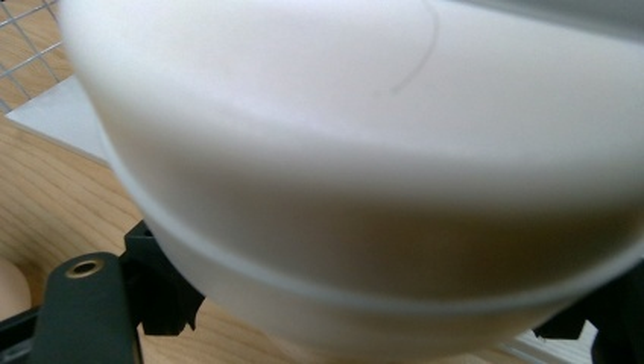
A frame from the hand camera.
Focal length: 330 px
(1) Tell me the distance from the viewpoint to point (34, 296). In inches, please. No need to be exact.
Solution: 6
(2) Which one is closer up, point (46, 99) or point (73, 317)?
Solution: point (73, 317)
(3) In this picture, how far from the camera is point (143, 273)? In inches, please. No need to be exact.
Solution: 3
